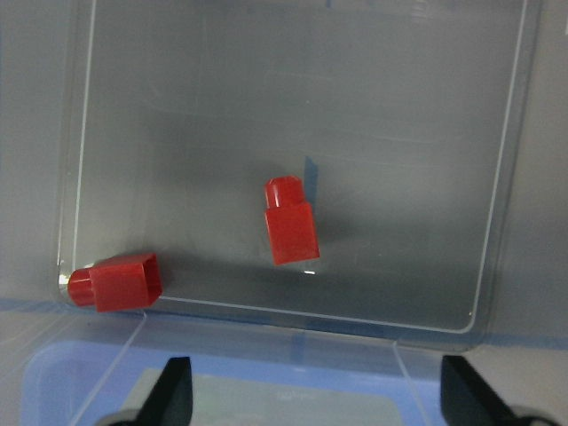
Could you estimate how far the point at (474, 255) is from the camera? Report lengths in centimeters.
Its depth is about 31.1 cm.
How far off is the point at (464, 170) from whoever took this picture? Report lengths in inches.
About 12.0 in.
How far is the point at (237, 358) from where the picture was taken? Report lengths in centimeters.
Depth: 29.0 cm.
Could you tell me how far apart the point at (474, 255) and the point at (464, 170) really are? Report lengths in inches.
I'd say 2.5 in.
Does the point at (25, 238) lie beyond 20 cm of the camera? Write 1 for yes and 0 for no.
1
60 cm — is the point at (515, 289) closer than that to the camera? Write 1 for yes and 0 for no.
1
